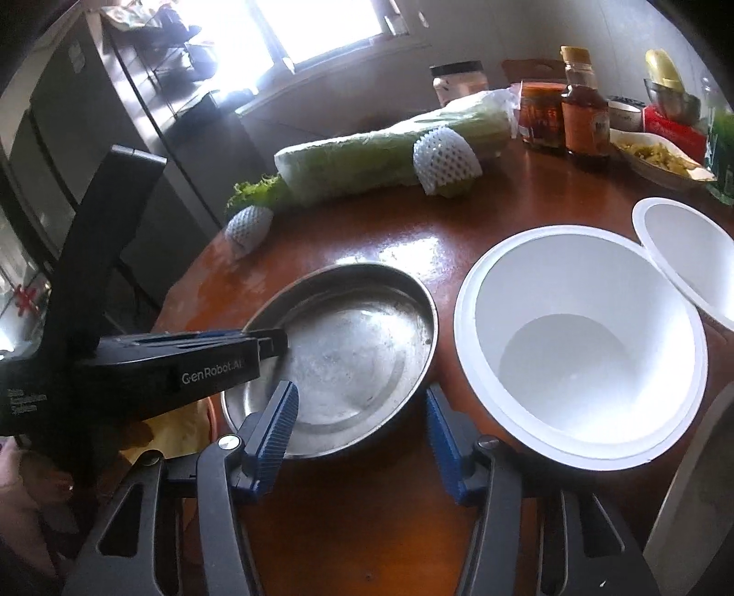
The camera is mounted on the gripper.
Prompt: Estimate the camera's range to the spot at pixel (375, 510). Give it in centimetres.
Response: 10.6 centimetres

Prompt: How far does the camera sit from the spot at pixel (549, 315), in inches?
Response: 4.9 inches

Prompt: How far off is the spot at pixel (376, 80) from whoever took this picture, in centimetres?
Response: 90.6 centimetres

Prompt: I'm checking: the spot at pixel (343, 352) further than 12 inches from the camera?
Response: No

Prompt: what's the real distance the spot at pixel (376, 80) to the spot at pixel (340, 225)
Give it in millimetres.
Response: 1097 millimetres

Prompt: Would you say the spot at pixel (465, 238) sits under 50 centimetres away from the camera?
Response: Yes

